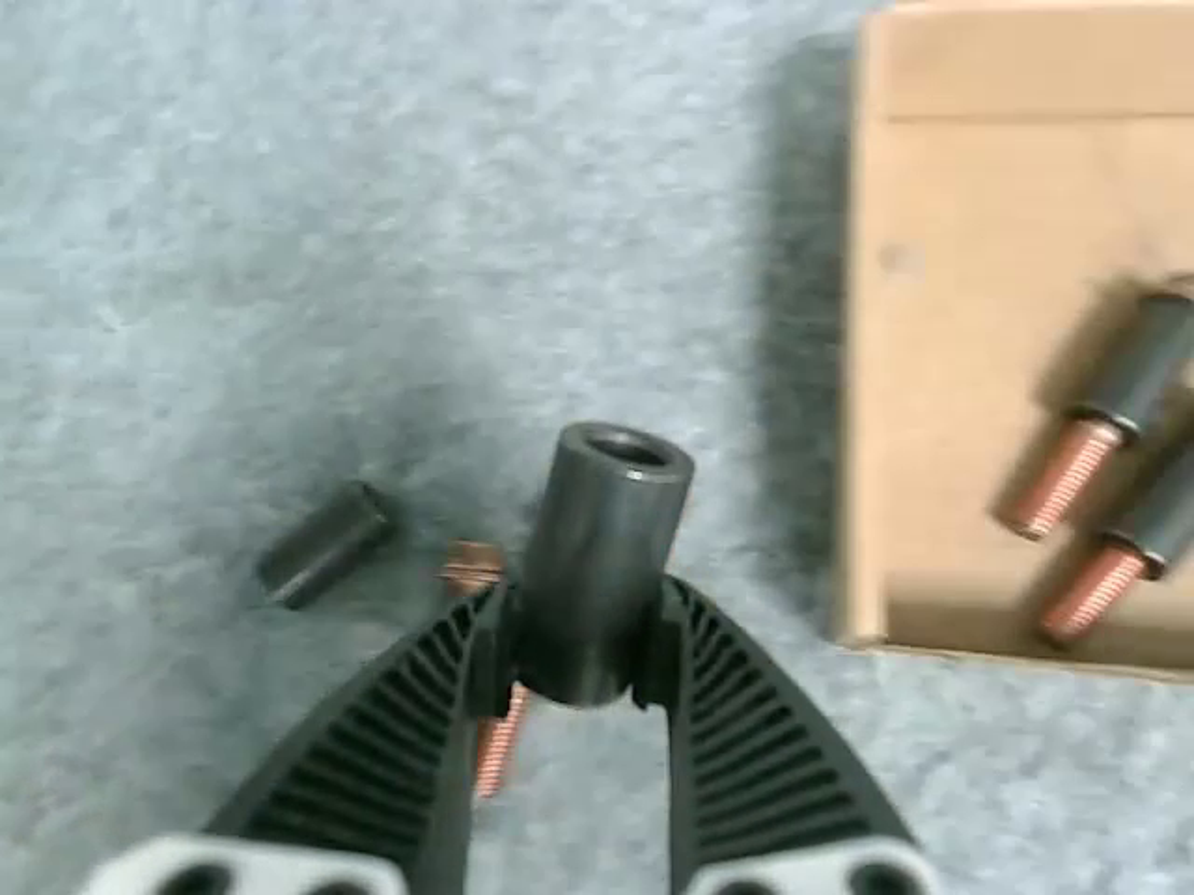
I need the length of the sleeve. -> It's 4.0 cm long.
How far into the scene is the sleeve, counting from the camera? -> It's 10.9 cm away.
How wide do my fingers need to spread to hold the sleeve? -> Approximately 1.9 cm.
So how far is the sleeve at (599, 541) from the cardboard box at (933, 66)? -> Just about 18.0 cm.
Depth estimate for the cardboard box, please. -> About 22.1 cm from the camera.
